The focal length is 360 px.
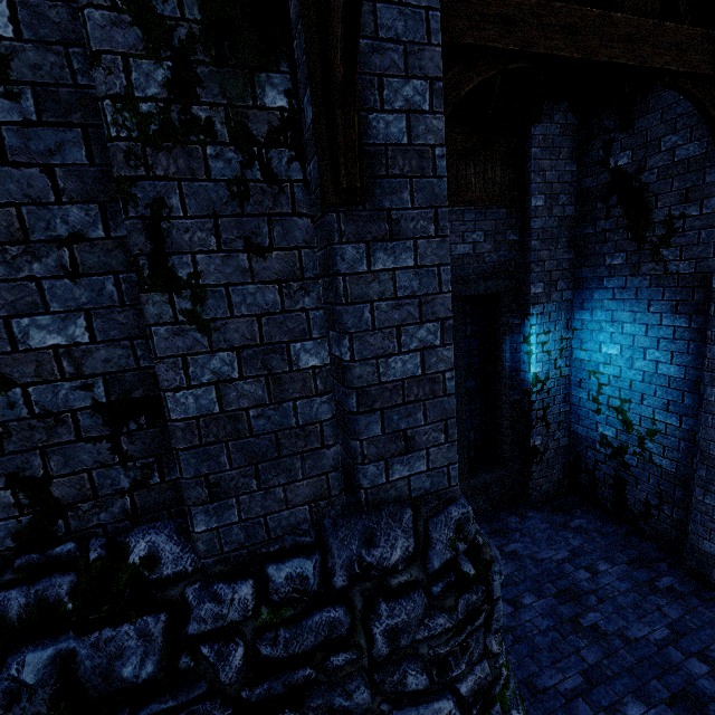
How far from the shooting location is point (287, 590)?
2260 millimetres

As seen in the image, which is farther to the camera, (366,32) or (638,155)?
(638,155)

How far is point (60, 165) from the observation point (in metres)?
1.93

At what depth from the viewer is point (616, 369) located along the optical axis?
6320 millimetres

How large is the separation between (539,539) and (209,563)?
6.28 meters

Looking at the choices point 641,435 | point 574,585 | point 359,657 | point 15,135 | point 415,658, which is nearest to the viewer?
point 15,135

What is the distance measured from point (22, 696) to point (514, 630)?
5296 mm

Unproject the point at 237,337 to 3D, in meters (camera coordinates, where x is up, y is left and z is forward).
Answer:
(0.11, 0.70, 2.09)

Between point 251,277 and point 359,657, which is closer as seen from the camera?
point 251,277

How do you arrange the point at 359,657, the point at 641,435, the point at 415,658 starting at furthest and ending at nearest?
the point at 641,435, the point at 415,658, the point at 359,657

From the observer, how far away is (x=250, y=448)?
2.22 m

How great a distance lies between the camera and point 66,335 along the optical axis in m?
2.06

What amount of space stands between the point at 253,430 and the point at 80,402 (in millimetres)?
1029

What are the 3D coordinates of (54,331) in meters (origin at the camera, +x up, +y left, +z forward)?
(0.15, 1.73, 2.04)

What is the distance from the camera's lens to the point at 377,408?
2459 millimetres

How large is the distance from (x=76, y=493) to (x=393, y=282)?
2.39 m

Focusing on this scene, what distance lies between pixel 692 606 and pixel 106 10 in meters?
8.41

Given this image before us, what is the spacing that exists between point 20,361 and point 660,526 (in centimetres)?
853

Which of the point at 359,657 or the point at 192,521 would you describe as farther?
the point at 359,657

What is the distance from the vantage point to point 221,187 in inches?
76.3

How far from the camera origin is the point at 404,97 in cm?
217

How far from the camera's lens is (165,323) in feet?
6.43

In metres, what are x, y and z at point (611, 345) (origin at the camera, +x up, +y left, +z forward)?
(0.21, -4.50, 6.33)
